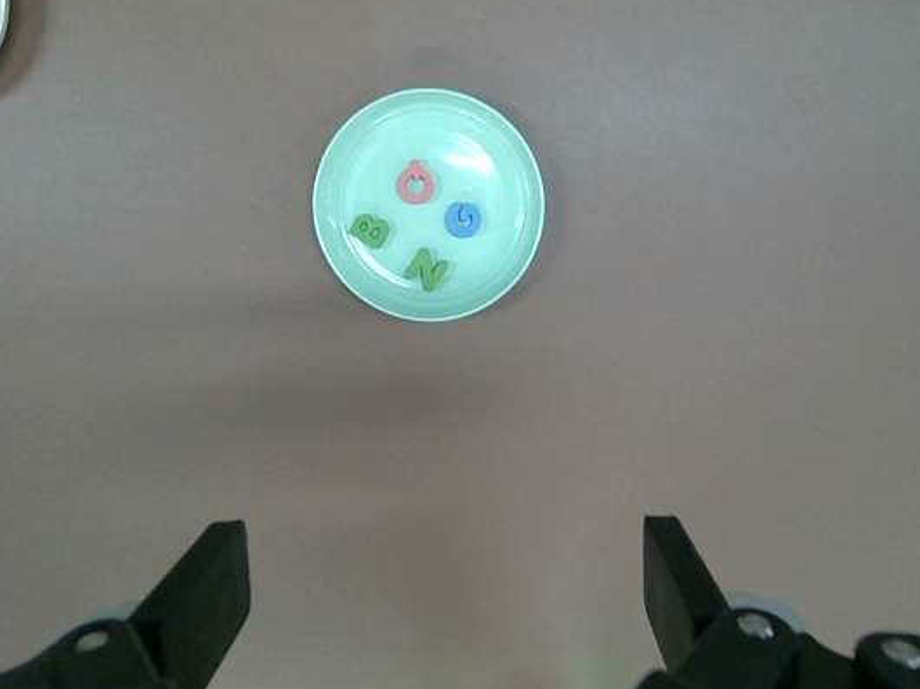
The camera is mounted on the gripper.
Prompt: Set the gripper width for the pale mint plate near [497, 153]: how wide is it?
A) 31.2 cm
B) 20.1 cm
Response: B

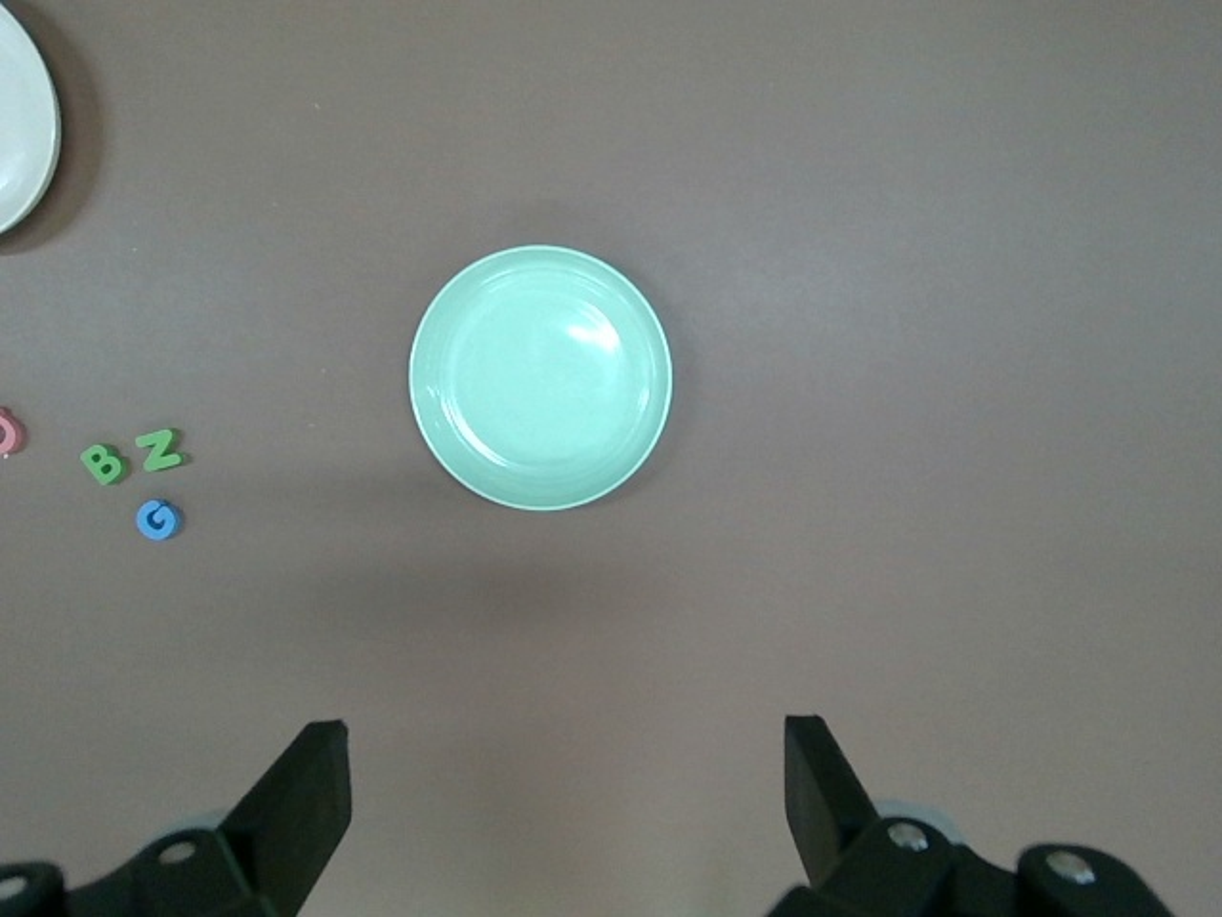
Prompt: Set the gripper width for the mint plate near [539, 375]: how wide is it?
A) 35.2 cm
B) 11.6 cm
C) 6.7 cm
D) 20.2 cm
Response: D

